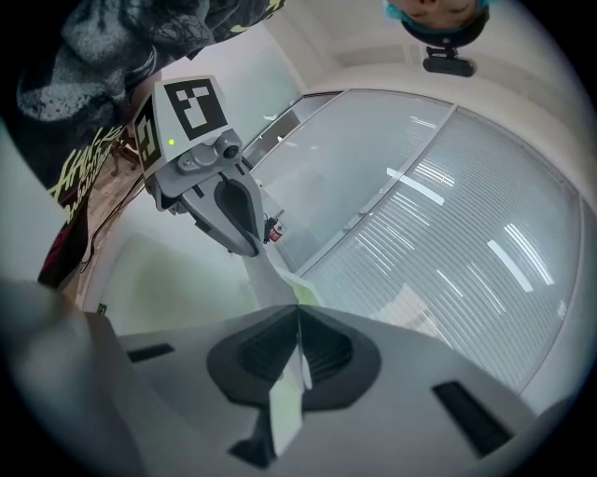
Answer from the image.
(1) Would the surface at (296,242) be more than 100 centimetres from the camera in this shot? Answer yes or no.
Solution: No.
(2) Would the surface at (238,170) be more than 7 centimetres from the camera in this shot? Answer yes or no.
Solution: Yes.
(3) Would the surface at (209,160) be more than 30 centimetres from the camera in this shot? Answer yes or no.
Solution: No.
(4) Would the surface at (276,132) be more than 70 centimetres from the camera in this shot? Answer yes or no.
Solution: Yes.
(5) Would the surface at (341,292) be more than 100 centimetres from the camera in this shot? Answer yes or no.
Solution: No.
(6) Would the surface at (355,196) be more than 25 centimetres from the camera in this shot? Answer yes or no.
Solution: Yes.
